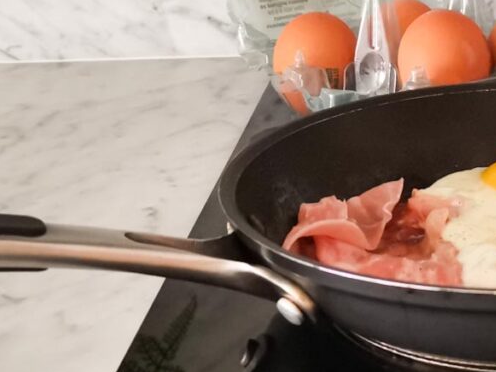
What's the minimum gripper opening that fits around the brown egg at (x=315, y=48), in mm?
39 millimeters
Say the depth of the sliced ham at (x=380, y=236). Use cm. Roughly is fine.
62 centimeters
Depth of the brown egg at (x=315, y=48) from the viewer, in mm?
759 millimeters
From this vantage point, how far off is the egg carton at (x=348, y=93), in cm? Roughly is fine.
74 centimeters
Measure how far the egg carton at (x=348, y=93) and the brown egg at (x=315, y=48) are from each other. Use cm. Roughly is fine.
3 centimeters
